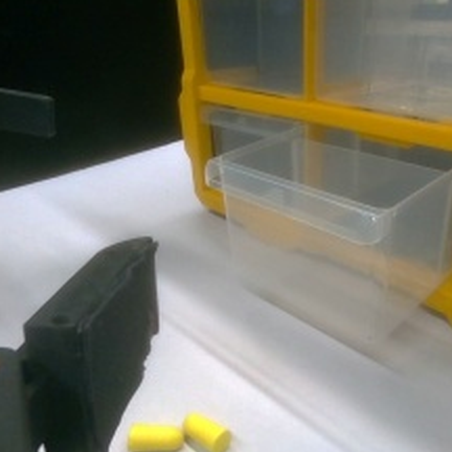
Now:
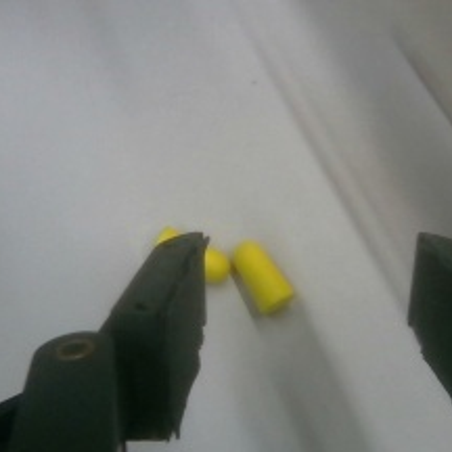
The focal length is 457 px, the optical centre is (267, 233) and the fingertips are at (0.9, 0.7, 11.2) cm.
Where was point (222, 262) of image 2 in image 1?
[177, 434]
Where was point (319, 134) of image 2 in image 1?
[217, 347]
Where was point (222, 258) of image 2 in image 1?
[177, 431]
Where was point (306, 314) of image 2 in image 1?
[244, 444]
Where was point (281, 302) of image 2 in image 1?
[221, 440]
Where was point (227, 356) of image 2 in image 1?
out of view
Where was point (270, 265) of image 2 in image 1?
[207, 419]
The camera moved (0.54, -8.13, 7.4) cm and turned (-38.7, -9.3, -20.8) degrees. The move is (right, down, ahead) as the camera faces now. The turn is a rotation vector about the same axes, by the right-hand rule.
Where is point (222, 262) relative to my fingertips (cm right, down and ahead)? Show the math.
Match in image 1: (177, 434)
Lens distortion: small
Without the rotation = (177, 434) rotated by (38.7, 9.3, 20.8) degrees = (250, 87)
Parallax in y = 87 - 262 = -175 px
Pixels from centre = 87 - 233 = -146 px
Depth = (focal length * move down - pixels from centre * move ahead) / parallax = (457 * (-8.13) - (-146) * 7.4) / (-175) = (-3715.41 - (-1080.4)) / (-175) = -2635.01 / (-175) = 15.1 cm
Right of the camera = (x - centre x) * depth / focal length = (222 - 267) * 15.1 / 457 = -1.5 cm
Down from the camera = (y - centre y) * depth / focal length = (262 - 233) * 15.1 / 457 = 1.0 cm
Offset = (right, down, depth) - fingertips = (-1.5, 1.0, 15.1) - (0.9, 0.7, 11.2) = (-2.4, 0.3, 3.9) cm
Would the fingertips close on that exact spot? no
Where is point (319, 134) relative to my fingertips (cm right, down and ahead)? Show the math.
Match in image 1: (217, 347)
Lens distortion: small
Without the rotation = (217, 347) rotated by (38.7, 9.3, 20.8) degrees = (313, 16)
Parallax in y = 16 - 134 = -118 px
Pixels from centre = 16 - 233 = -217 px
Depth = (focal length * move down - pixels from centre * move ahead) / parallax = (457 * (-8.13) - (-217) * 7.4) / (-118) = (-3715.41 - (-1605.8)) / (-118) = -2109.61 / (-118) = 17.9 cm
Right of the camera = (x - centre x) * depth / focal length = (319 - 267) * 17.9 / 457 = 2.0 cm
Down from the camera = (y - centre y) * depth / focal length = (134 - 233) * 17.9 / 457 = -3.9 cm
Offset = (right, down, depth) - fingertips = (2.0, -3.9, 17.9) - (0.9, 0.7, 11.2) = (1.1, -4.6, 6.7) cm
Would the fingertips close on that exact spot? no
